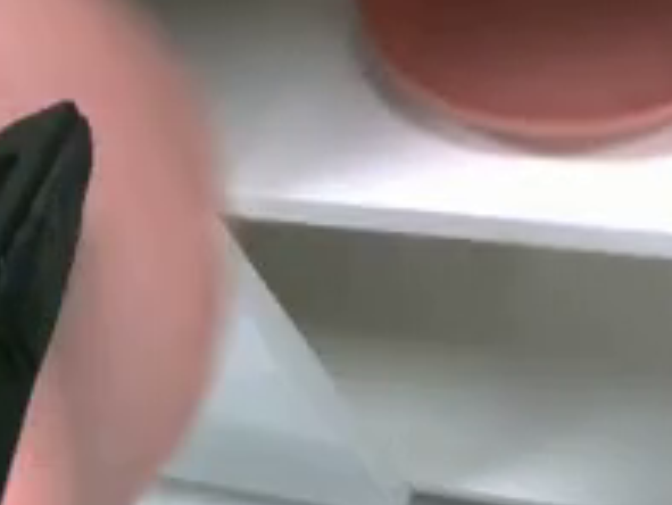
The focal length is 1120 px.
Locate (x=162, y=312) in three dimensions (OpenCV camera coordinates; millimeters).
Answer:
(-27, 9, 183)

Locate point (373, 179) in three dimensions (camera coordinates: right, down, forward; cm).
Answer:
(1.3, -2.4, 37.2)

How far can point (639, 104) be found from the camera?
0.337 meters

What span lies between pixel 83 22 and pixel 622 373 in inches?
18.83

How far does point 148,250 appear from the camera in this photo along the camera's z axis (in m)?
0.178

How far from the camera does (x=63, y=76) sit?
17.6 centimetres

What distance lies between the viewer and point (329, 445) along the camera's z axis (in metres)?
0.544

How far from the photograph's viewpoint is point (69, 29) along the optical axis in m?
0.181

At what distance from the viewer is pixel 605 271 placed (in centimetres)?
63.9

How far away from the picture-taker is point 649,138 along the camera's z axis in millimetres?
346

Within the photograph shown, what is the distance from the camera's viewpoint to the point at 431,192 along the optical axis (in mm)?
363

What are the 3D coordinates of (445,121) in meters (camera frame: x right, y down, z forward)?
(0.037, -0.044, 0.374)

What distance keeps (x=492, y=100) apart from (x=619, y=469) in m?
0.301

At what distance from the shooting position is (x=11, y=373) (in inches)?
4.11
